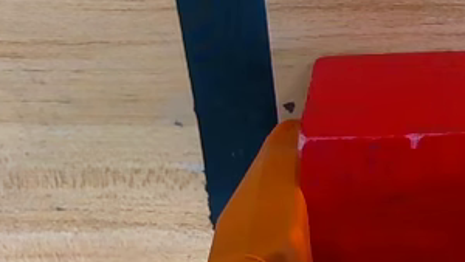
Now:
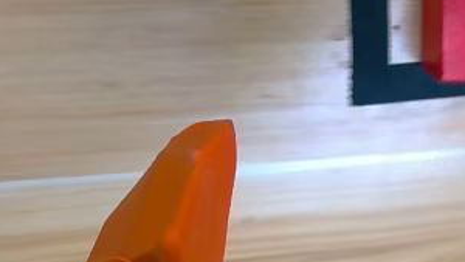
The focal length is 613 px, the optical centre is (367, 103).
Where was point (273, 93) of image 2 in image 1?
[67, 209]
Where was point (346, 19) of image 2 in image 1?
[183, 90]
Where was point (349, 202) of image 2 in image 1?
out of view
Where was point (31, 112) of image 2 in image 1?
out of view
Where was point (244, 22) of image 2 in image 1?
out of view
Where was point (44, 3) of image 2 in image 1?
out of view
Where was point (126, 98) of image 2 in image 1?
out of view
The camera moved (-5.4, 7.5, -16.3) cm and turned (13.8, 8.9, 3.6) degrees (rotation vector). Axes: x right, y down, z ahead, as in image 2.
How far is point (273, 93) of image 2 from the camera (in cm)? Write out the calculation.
Same point in image 1: (67, 209)
Lens distortion: small
Corrected for the turn = (67, 209) rotated by (-13.8, -8.9, -3.6) degrees = (-81, 417)
Disparity in x = -81 - 273 = -354 px
Pixels from centre = -81 - 367 = -448 px
Depth = (focal length · move right - pixels from centre · move ahead) / disparity = (613 · (-5.4) - (-448) · (-16.3)) / (-354) = (-3310.2 - 7302.4) / (-354) = -10612.6 / (-354) = 30.0 cm
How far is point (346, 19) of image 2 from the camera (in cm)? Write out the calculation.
Same point in image 1: (183, 90)
Lens distortion: small
Corrected for the turn = (183, 90) rotated by (-13.8, -8.9, -3.6) degrees = (70, 260)
Disparity in x = 70 - 346 = -276 px
Pixels from centre = 70 - 367 = -297 px
Depth = (focal length · move right - pixels from centre · move ahead) / disparity = (613 · (-5.4) - (-297) · (-16.3)) / (-276) = (-3310.2 - 4841.1) / (-276) = -8151.3 / (-276) = 29.5 cm
